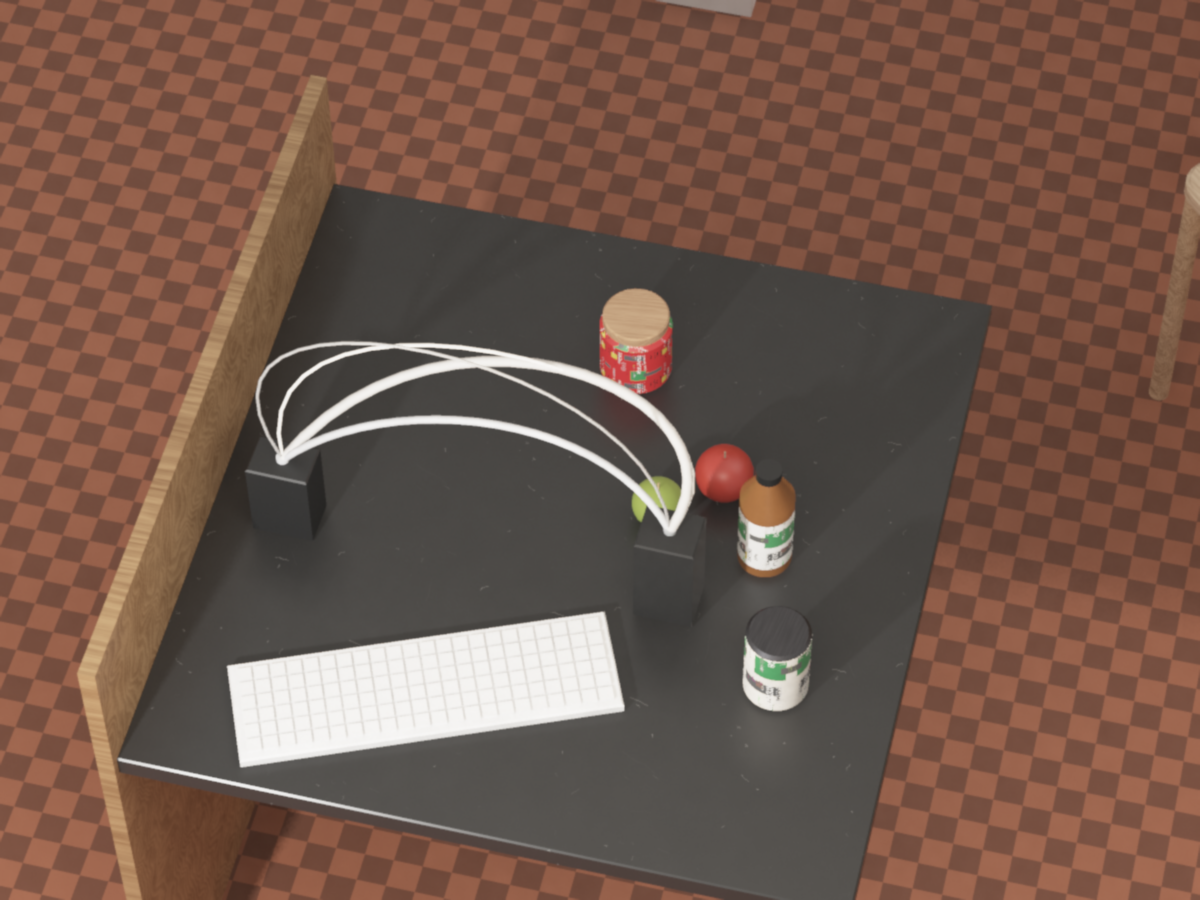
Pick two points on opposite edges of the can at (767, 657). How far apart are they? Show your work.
True span ≈ 7.2 cm
Opposite edges: (744, 656), (809, 660)
Span in pixels = sqrt((809 - 744)^2 + (660 - 656)^2) = 65 px
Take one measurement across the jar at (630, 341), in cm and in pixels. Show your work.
True span ≈ 8.4 cm
Opposite edges: (600, 341), (671, 341)
Span in pixels = 671 - 600 = 71 px
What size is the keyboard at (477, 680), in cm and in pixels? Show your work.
True span ≈ 43.3 cm
Opposite edges: (234, 716), (614, 660)
Span in pixels = sqrt((614 - 234)^2 + (716 - 660)^2) = 384 px
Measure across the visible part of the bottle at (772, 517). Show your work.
True span ≈ 6.1 cm
Opposite edges: (739, 516), (793, 519)
Span in pixels = sqrt((793 - 739)^2 + (519 - 516)^2) = 54 px
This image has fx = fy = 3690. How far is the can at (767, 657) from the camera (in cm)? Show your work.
Distance from the camera = focal length * true span / span in pixels = 3690 * 7.2 / 65 = 408.7 cm
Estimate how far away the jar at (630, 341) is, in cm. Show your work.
Distance from the camera = focal length * true span / span in pixels = 3690 * 8.4 / 71 = 436.6 cm
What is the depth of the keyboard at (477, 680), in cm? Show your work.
Distance from the camera = focal length * true span / span in pixels = 3690 * 43.3 / 384 = 416.1 cm
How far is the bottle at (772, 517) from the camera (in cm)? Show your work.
Distance from the camera = focal length * true span / span in pixels = 3690 * 6.1 / 54 = 416.8 cm
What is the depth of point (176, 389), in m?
5.273
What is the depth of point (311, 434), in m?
4.206
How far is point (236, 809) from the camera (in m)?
4.763
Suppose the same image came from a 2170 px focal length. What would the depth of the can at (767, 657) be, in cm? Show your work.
Distance from the camera = focal length * true span / span in pixels = 2170 * 7.2 / 65 = 240.4 cm
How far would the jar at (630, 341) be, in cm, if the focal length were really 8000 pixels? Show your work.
Distance from the camera = focal length * true span / span in pixels = 8000 * 8.4 / 71 = 946.5 cm
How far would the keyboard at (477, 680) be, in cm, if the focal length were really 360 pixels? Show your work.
Distance from the camera = focal length * true span / span in pixels = 360 * 43.3 / 384 = 40.6 cm
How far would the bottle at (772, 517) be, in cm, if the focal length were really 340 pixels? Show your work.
Distance from the camera = focal length * true span / span in pixels = 340 * 6.1 / 54 = 38.4 cm
